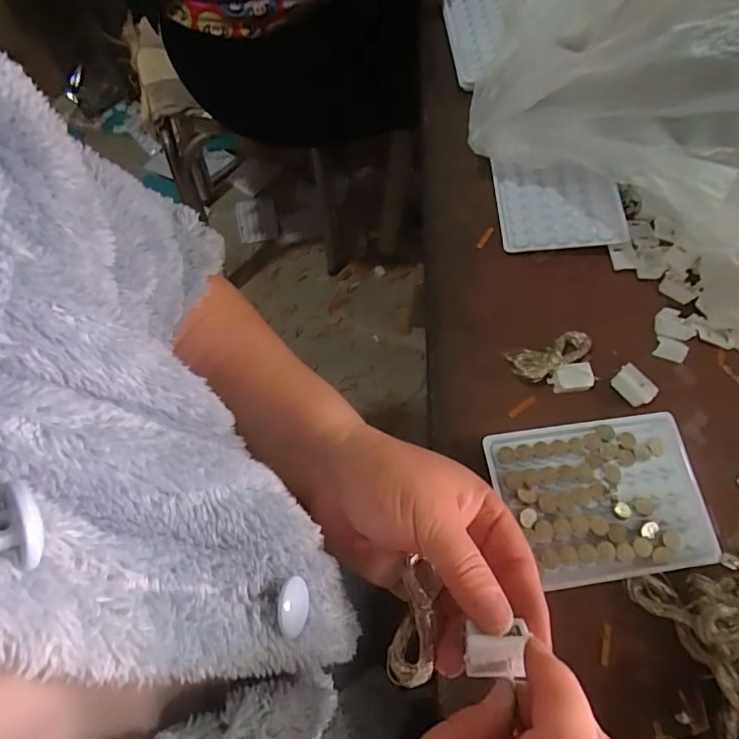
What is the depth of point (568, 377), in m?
0.344
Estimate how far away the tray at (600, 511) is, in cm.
31.9
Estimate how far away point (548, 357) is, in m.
0.345
